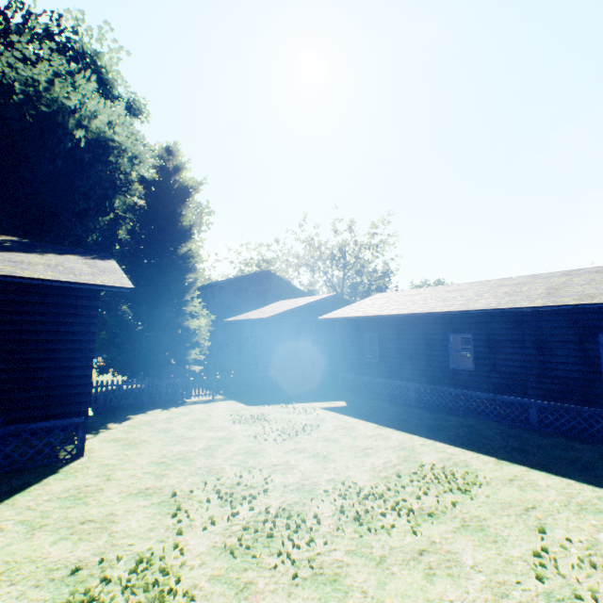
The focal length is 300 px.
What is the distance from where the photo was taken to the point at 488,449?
909cm

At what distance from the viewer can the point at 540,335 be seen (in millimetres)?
11336

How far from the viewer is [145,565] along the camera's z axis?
14.1 ft

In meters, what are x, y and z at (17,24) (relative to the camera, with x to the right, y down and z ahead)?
(-19.24, -18.79, 20.42)

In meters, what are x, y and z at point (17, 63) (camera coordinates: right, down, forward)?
(-17.59, -14.73, 18.67)

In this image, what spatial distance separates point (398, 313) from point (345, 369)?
5771mm

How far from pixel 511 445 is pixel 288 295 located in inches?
1030

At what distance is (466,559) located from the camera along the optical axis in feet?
14.9

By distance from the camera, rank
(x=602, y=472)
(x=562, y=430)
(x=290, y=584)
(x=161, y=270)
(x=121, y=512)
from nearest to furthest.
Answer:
(x=290, y=584) → (x=121, y=512) → (x=602, y=472) → (x=562, y=430) → (x=161, y=270)

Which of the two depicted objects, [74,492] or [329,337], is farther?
[329,337]

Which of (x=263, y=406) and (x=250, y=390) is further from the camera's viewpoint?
(x=250, y=390)

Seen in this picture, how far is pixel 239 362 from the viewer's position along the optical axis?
79.3 feet

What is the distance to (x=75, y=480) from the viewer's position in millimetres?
6766

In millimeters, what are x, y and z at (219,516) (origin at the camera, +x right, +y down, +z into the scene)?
(-1501, 3919, 5488)

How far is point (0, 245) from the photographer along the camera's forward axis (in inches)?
364

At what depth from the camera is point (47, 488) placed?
638 centimetres

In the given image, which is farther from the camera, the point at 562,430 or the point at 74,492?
the point at 562,430

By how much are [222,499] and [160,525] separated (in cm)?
121

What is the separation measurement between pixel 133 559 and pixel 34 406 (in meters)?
5.25

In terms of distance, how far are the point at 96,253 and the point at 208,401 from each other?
327 inches

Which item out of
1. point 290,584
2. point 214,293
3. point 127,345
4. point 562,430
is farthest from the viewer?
point 214,293

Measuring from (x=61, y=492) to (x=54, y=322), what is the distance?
158 inches

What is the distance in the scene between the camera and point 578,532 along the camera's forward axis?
5.21 metres
